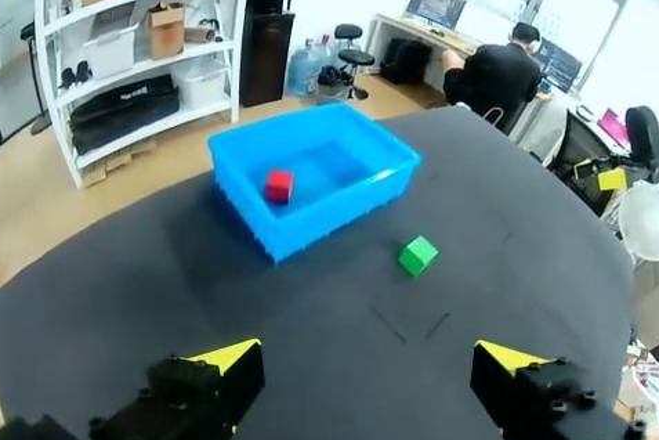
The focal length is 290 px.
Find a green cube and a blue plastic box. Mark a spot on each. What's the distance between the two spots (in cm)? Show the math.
Green cube: at (419, 252), depth: about 32.4 cm
Blue plastic box: at (348, 166), depth: about 43.2 cm
Gap in the image plane: about 15.2 cm
Depth gap = 43.2 - 32.4 = 10.8 cm
Total distance = sqrt(gap in the image plane^2 + depth gap^2) = sqrt(15.2^2 + 10.8^2) = 18.6 cm
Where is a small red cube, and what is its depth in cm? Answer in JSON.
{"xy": [278, 187], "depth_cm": 33.0}
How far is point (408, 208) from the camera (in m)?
0.41
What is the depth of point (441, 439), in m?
0.22
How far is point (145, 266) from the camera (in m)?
0.25
